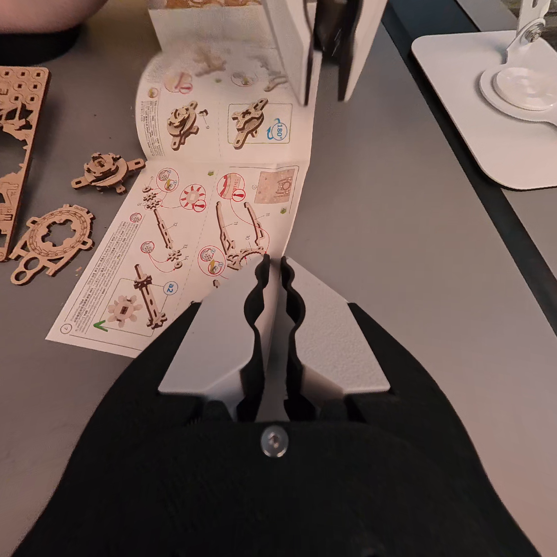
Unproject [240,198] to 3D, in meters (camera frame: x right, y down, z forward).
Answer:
(-0.031, -0.065, 0.189)

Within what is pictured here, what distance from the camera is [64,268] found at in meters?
0.17

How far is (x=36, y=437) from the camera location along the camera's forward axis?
13.0 centimetres

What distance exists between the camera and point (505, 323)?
160mm

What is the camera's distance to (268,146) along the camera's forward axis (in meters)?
0.20

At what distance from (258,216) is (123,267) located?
105mm

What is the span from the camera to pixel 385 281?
0.17 meters

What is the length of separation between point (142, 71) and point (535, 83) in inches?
15.86

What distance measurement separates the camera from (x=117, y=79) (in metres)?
0.24

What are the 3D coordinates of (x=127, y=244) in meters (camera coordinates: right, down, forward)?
(-0.112, -0.025, 0.173)

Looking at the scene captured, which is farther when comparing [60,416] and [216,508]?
[60,416]

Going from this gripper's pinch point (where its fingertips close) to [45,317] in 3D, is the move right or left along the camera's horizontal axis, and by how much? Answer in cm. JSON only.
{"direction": "left", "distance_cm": 15.1}

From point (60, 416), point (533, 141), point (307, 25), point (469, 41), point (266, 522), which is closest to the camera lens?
point (266, 522)

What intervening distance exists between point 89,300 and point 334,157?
0.729 ft

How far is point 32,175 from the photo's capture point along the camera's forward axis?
0.19m

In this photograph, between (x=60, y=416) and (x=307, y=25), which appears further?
(x=60, y=416)

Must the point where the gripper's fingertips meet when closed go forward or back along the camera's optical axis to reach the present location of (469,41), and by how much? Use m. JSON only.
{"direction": "forward", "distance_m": 0.121}

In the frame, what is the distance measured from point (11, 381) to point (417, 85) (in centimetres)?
42.1

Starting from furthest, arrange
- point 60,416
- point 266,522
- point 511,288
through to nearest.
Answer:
1. point 511,288
2. point 60,416
3. point 266,522

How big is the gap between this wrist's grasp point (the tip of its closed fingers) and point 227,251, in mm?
42

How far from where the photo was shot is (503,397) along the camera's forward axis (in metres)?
0.14

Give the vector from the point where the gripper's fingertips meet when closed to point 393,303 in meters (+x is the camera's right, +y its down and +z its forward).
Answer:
(0.082, 0.031, 0.010)

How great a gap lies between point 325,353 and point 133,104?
29.1 centimetres

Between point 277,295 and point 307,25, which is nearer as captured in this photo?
point 307,25

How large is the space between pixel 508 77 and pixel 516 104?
37mm

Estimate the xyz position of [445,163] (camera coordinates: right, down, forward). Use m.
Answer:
(0.151, -0.104, 0.211)

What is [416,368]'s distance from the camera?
0.07 meters
